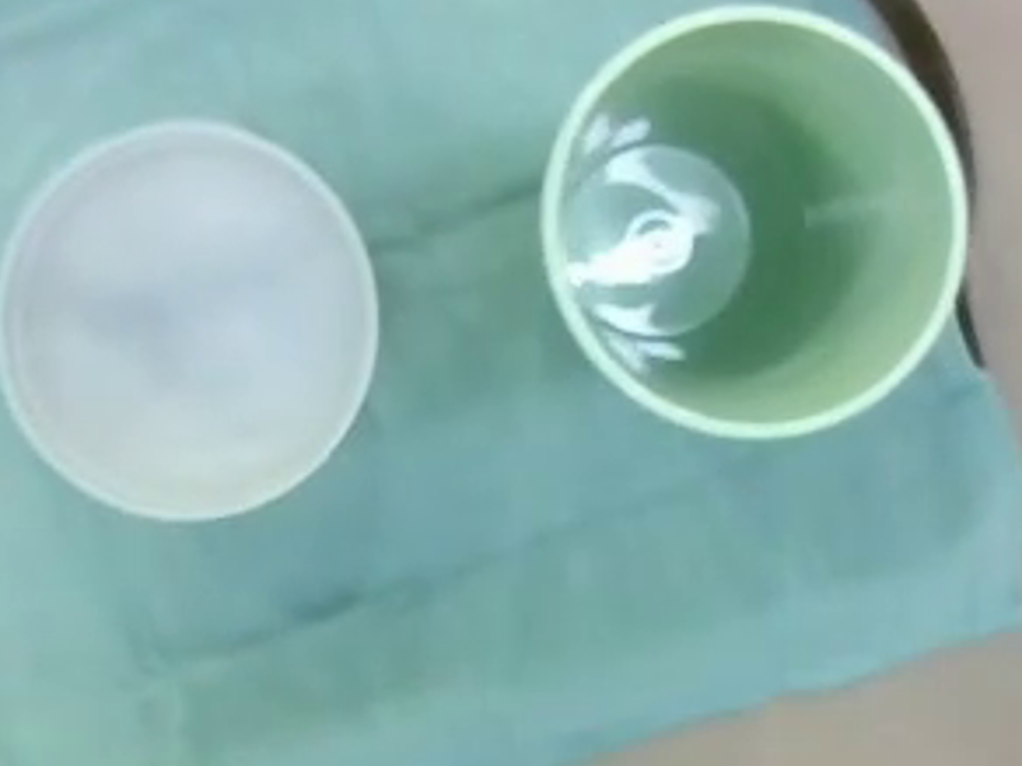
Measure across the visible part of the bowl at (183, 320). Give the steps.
Real size ~ 12.4 cm
Edge pixels: (183, 120), (183, 519)
Size in pixels = 519 - 120 = 399 px
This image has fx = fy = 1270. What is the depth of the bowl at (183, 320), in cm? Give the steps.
Depth = focal length * real size / size in pixels = 1270 * 12.4 / 399 = 39.5 cm
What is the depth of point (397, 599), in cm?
41.3
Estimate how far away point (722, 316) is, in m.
0.399
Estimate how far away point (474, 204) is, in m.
0.386
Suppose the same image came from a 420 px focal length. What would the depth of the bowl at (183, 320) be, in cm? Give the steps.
Depth = focal length * real size / size in pixels = 420 * 12.4 / 399 = 13.1 cm
